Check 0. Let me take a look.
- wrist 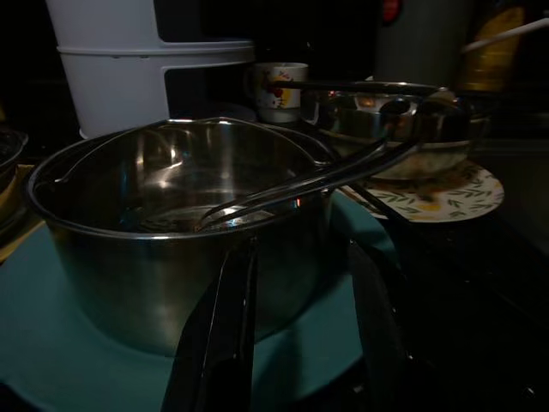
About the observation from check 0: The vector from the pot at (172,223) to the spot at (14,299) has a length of 0.091 m.
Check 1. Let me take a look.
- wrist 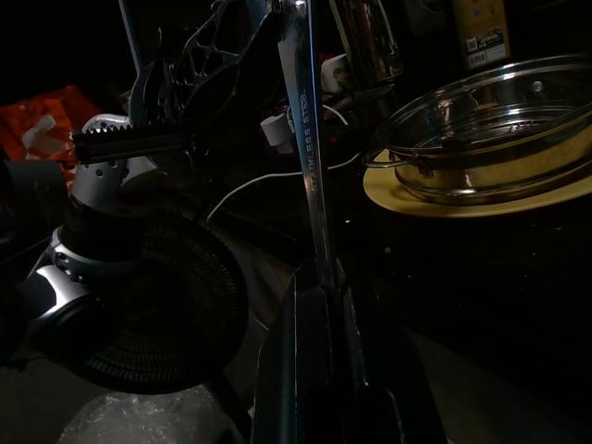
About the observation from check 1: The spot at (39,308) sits 0.260 m from the camera.
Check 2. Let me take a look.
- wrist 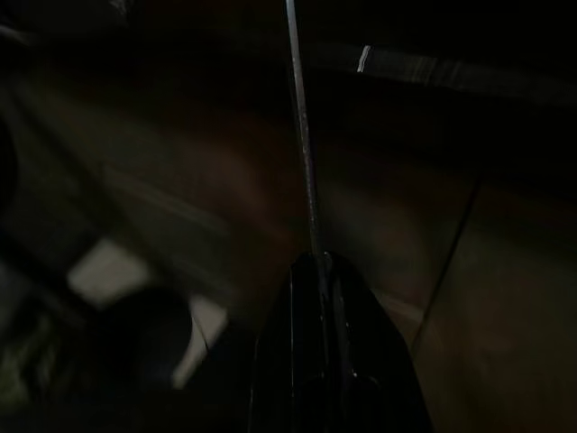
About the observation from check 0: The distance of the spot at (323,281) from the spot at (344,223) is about 0.050 m.
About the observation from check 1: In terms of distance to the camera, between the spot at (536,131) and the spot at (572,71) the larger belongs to the spot at (572,71).
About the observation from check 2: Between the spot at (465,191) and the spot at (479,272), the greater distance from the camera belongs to the spot at (479,272).
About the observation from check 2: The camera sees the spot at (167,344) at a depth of 0.817 m.
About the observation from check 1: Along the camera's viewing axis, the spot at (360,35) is 0.563 m out.
